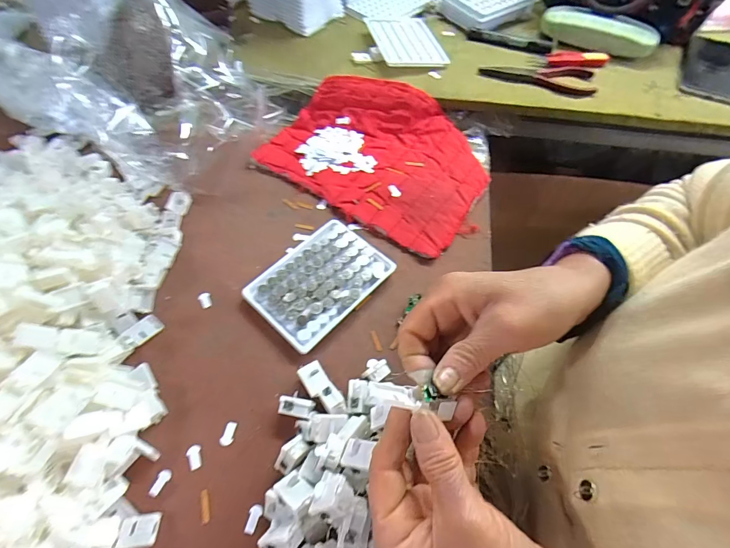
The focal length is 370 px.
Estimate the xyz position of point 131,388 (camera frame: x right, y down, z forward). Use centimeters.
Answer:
(-19.4, 9.5, 31.2)

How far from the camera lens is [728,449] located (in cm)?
17.0

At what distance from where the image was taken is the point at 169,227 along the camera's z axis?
42.1cm

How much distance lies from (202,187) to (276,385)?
270mm

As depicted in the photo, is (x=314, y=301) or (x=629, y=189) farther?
(x=629, y=189)

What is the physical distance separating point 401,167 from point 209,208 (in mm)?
242

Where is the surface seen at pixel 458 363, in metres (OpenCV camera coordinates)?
(0.056, 0.054, 0.225)

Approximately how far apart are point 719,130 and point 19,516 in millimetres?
814

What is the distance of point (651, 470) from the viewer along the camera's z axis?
0.200 meters

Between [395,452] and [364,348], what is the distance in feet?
0.481

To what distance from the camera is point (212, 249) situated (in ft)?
1.358

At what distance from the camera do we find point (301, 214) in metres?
0.442

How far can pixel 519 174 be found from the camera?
77.7 cm

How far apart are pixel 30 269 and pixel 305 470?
0.299 meters

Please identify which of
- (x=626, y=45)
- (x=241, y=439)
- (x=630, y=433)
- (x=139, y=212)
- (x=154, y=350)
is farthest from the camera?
(x=626, y=45)

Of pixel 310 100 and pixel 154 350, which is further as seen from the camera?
pixel 310 100

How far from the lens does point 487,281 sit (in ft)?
0.769

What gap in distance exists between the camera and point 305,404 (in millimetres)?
311

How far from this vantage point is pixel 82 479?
266 mm

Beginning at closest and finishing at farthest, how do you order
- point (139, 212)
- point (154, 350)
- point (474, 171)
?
point (154, 350)
point (139, 212)
point (474, 171)

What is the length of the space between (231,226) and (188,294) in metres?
0.093

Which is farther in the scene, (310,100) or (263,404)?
(310,100)

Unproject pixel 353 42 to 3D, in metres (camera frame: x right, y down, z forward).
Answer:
(-0.018, -0.356, 0.576)
